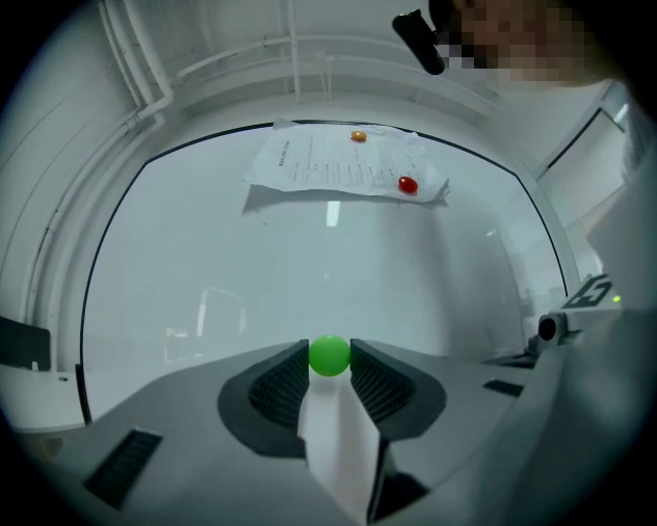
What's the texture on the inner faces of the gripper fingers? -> They have a dark, ribbed texture.
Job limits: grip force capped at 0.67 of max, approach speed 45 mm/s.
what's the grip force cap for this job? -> 0.67 of max
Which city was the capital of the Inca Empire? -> Cusco was the capital of the Inca Empire.
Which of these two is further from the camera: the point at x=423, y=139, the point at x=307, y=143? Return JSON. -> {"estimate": "point at x=423, y=139"}
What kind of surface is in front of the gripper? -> A glossy whiteboard-like panel
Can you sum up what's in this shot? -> A gripper with a green ball-like object between its fingers faces a glossy white panel with a sheet of paper on it, while a person with a blurred face is at the top right.
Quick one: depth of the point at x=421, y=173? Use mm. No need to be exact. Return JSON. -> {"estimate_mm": 213}
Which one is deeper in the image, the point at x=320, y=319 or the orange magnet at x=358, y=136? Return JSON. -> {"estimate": "orange magnet at x=358, y=136"}
